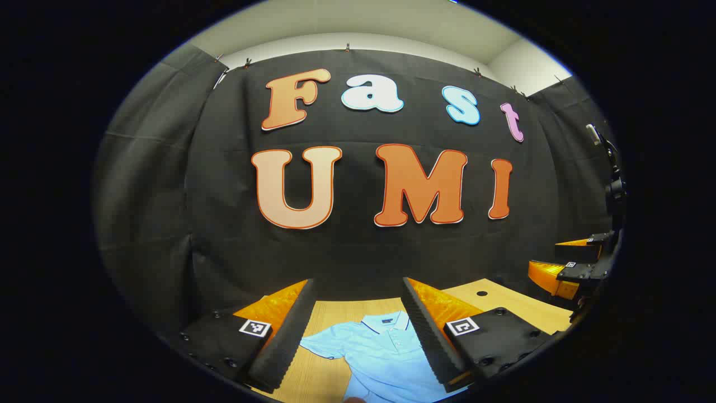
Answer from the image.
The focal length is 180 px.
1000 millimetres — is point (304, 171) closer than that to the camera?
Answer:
Yes
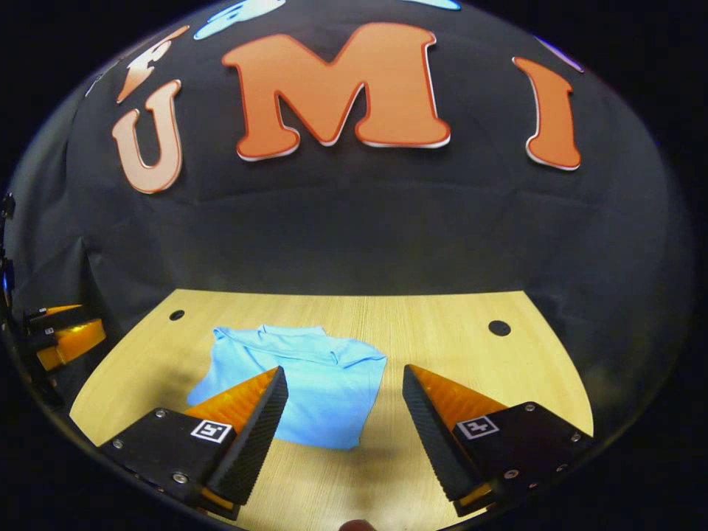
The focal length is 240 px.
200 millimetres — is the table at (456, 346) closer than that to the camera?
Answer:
No
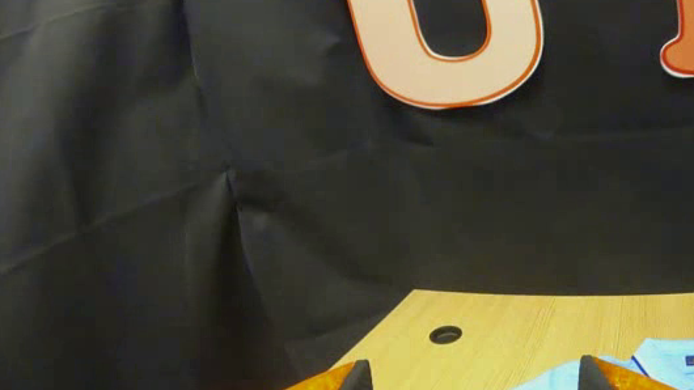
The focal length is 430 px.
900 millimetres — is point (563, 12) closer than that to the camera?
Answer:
Yes
